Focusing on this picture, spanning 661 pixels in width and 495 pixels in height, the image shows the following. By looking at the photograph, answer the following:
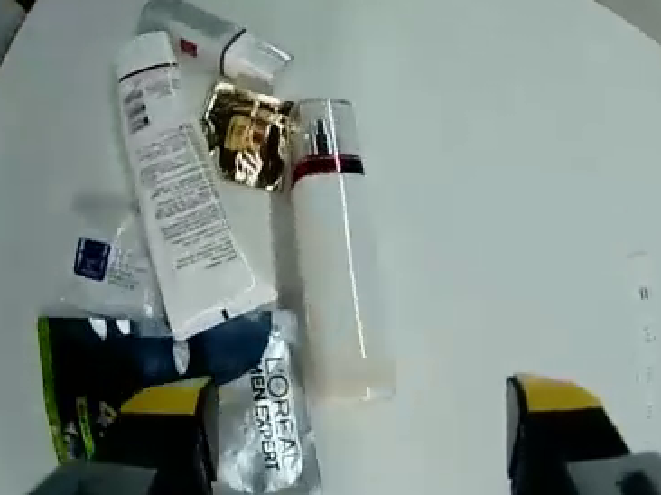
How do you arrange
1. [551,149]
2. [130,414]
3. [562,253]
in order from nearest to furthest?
[130,414], [562,253], [551,149]

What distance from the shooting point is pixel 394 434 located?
20.5cm

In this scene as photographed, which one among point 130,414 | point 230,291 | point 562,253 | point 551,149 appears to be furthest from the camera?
point 551,149

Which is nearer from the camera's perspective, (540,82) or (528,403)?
(528,403)

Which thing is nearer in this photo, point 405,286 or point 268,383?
point 268,383

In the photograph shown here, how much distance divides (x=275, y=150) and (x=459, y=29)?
22.4 centimetres

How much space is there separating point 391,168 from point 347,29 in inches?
5.02

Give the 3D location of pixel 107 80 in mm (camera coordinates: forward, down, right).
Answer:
(215, -112, -160)

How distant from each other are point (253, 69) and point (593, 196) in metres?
0.311

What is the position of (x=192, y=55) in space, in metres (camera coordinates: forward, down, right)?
(0.224, -0.128, -0.097)

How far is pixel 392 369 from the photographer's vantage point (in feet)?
0.616

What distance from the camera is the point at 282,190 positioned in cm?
22.7

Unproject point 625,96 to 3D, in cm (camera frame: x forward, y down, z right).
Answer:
(36.1, -19.3, 38.9)

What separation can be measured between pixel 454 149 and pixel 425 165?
0.102ft

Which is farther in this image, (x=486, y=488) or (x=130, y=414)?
(x=486, y=488)

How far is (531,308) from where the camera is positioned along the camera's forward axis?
0.810ft

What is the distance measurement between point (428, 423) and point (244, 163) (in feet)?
0.639

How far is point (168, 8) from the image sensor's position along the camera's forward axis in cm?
20.7

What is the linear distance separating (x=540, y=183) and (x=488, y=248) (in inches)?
3.44

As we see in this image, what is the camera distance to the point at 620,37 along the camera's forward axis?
1.357 ft

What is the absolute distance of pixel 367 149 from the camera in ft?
0.810

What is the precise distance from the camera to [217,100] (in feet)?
0.745

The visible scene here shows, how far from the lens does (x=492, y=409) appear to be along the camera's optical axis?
0.222 meters
